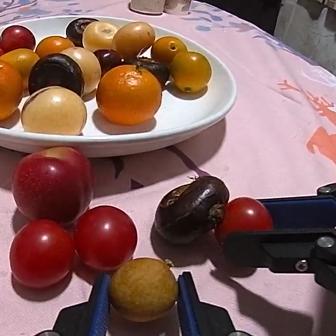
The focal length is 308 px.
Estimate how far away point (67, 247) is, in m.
0.125
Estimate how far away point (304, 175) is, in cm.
21.6
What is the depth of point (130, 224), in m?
0.137
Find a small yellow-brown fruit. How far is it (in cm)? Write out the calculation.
Location: (143, 288)
Edge pixels: (109, 290), (177, 290)
Span in the image = 177 - 109 = 68 px
Real span: about 2.6 cm
Distance = focal length * real span / span in the image = 308 * 2.6 / 68 = 11.8 cm
